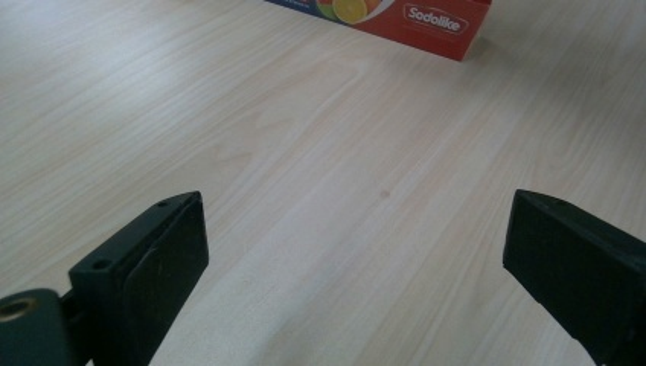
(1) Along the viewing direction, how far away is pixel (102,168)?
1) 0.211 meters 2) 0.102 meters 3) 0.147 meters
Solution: 1)
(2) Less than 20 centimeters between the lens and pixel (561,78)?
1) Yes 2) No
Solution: 2)
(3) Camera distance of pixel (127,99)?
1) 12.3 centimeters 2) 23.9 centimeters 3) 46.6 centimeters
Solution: 2)
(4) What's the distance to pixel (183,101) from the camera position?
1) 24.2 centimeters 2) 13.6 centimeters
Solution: 1)
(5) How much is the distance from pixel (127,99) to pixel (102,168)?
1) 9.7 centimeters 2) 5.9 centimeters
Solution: 2)
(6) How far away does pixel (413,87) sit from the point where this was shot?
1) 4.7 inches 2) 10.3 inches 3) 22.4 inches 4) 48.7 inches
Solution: 2)
